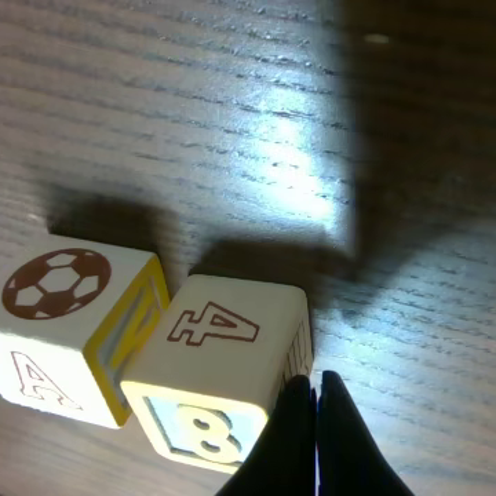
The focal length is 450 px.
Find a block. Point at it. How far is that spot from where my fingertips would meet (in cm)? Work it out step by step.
Where the fingertips would meet: at (306, 410), depth ≈ 9.5 cm
Block: at (53, 325), depth ≈ 8.7 cm
Forward = object depth - fingertip depth = 8.7 - 9.5 = -0.8 cm
Right of the fingertips ≈ -4.9 cm
Down from the fingertips ≈ -1.9 cm
Total distance = sqrt(forward^2 + right^2 + down^2) = sqrt((-0.8)^2 + (-4.9)^2 + (-1.9)^2) = 5.3 cm
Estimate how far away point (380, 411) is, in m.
0.12
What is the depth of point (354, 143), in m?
0.08
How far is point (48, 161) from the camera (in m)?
0.10
